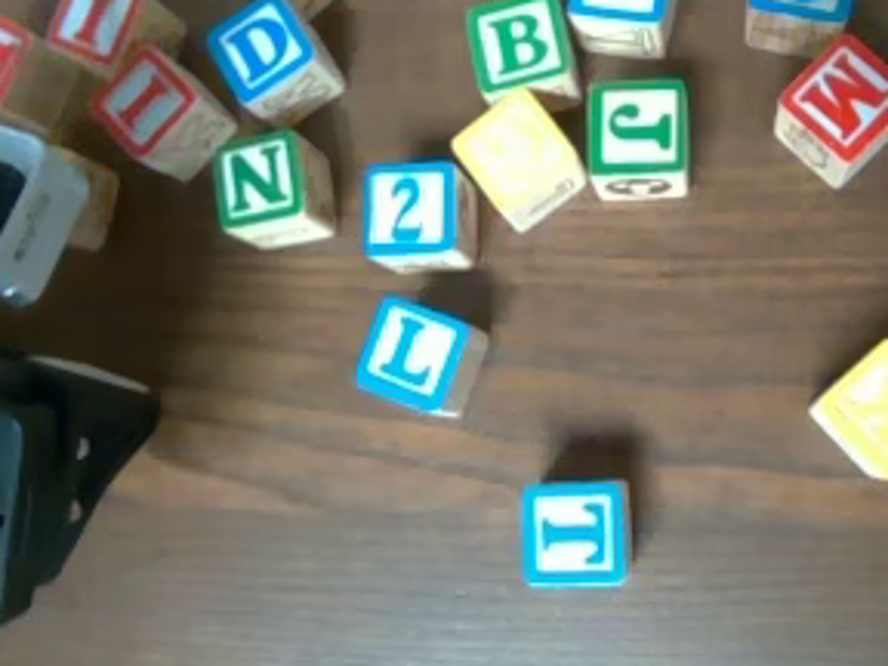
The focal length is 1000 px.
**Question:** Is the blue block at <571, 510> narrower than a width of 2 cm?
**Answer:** no

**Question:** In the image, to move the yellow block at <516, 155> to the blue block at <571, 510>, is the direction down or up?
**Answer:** down

